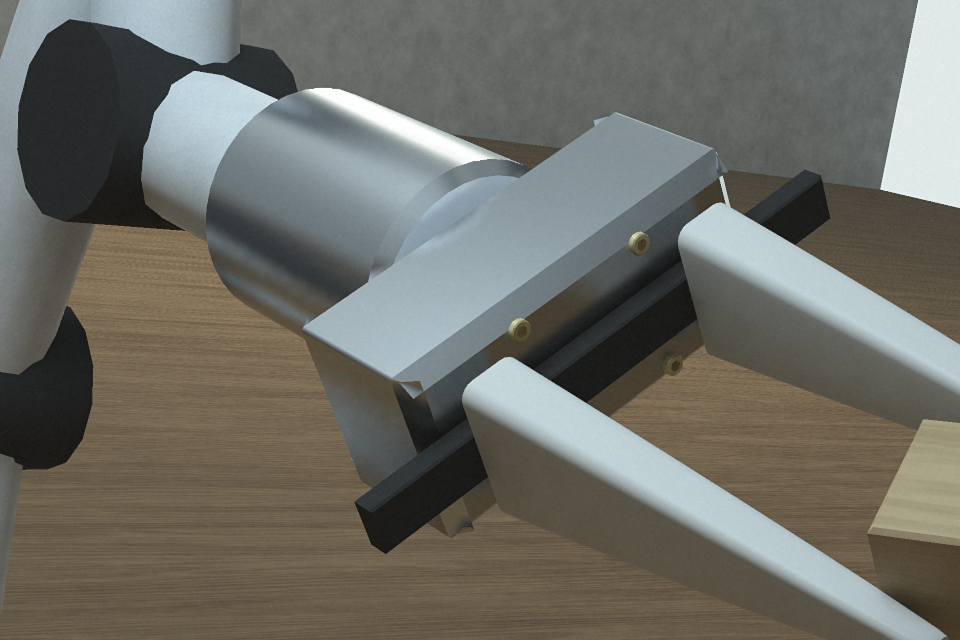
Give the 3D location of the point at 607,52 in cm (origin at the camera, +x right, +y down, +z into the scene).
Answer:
(31.9, -67.0, 550.1)

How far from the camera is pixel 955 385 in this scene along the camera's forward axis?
0.411m

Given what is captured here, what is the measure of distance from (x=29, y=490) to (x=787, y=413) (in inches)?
36.28

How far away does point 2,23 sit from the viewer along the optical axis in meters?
4.545

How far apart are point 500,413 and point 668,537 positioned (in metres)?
0.045

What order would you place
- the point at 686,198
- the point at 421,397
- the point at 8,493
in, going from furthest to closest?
the point at 8,493, the point at 686,198, the point at 421,397

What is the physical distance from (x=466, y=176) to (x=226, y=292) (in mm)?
1682

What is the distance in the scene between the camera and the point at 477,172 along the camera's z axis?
0.484 m

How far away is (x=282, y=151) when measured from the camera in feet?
1.679

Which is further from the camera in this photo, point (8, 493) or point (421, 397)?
point (8, 493)

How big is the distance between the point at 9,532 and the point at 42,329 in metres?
0.069

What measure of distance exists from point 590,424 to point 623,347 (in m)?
0.044

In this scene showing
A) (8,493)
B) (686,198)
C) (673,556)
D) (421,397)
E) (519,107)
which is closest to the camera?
(673,556)

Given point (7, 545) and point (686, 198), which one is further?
point (7, 545)

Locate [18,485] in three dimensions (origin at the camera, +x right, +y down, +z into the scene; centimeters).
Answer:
(-14.3, 5.1, 67.9)

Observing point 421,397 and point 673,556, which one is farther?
point 421,397

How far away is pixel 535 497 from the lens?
17.22 inches

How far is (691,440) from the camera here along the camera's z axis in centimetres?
179.0

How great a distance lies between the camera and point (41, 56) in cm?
59.1

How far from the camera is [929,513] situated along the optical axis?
370 mm

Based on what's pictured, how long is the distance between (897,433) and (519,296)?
1604 mm

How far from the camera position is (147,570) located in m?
1.145

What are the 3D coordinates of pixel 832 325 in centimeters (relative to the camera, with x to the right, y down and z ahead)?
(6.9, 0.1, 43.2)
